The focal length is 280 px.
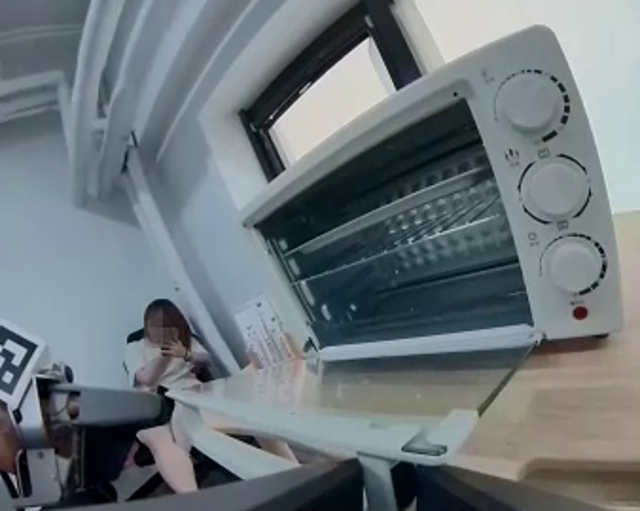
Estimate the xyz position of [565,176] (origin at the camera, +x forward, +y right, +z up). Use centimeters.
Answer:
(15.2, 16.1, 6.4)

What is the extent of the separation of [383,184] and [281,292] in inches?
8.73

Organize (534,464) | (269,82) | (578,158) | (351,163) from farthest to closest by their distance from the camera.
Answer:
(269,82) → (351,163) → (578,158) → (534,464)

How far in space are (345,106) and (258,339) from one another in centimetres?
111.5

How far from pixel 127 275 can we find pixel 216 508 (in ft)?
7.42

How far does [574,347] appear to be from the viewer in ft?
0.63

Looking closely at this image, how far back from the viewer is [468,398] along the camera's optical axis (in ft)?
0.69

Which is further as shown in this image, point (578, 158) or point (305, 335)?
point (305, 335)

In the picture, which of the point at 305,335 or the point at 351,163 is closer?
the point at 351,163

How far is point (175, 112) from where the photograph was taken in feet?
5.24

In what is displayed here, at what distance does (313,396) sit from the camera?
14.19 inches

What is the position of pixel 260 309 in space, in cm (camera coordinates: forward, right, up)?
(57.1, -12.1, -10.4)

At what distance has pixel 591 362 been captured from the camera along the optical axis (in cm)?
16.2

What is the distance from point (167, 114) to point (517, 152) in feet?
6.33

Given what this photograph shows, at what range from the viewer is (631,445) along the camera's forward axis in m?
0.08

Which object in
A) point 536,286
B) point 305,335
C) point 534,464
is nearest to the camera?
point 534,464

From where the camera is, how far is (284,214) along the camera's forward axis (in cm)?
39.7

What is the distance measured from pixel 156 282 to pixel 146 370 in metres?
0.68

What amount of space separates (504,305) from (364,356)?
18.8 cm

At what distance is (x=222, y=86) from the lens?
1.29m

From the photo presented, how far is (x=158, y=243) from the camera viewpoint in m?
1.77

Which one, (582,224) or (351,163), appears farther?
(351,163)

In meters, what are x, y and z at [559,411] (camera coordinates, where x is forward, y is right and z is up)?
(0.141, 0.176, -0.111)
